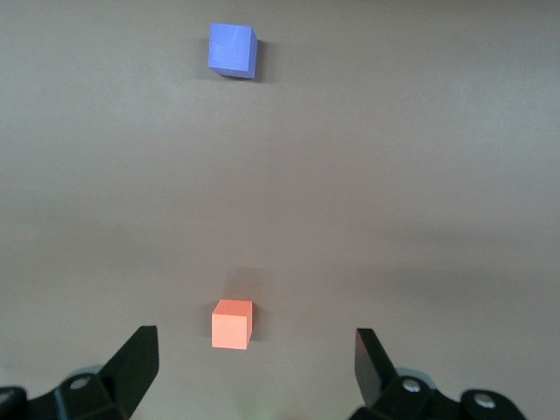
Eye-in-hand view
Would the gripper, opening to 4.7 cm, be too small for the orange block at (232, 315)?
=> Yes.
Is the blue block at (232, 50) too wide for a 10 cm grip?
=> No.
The orange block at (232, 315) won't move. To reach it, does the blue block at (232, 50) go up or down in the image?
=> Down.
